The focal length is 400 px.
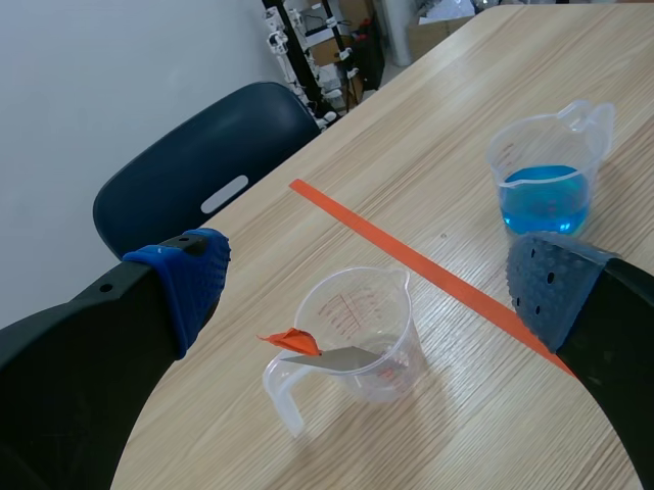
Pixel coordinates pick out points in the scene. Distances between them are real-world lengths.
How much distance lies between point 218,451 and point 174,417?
0.073 metres

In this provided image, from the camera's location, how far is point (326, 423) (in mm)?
341

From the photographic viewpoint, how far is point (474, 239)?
0.411m

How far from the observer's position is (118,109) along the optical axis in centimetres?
110.7

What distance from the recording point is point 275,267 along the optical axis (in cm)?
49.3

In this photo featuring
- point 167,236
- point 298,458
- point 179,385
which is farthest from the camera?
point 167,236

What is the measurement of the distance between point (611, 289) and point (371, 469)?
276 millimetres

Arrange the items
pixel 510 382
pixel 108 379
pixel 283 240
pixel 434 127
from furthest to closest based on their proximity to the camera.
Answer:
pixel 434 127
pixel 283 240
pixel 510 382
pixel 108 379

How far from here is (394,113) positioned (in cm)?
62.5

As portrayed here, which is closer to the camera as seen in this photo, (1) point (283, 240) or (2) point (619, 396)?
(2) point (619, 396)

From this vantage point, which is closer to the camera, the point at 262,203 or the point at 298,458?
the point at 298,458

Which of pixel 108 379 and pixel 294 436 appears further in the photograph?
pixel 294 436

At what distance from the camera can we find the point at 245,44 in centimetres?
164.4

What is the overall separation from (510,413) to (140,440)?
345mm

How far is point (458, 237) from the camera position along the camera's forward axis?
42.1 centimetres

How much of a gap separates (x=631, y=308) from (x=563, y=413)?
0.254 meters

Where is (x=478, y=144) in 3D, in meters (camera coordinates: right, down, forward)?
(0.187, -0.136, 0.506)

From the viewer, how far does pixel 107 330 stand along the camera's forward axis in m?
0.076

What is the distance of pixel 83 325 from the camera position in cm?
7.0

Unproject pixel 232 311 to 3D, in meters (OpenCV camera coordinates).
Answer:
(-0.115, 0.070, 0.471)

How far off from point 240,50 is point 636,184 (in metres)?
1.585

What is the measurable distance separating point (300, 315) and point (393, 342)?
0.098 meters

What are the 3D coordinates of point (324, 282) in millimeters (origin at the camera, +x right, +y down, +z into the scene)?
(-5, 25, 331)
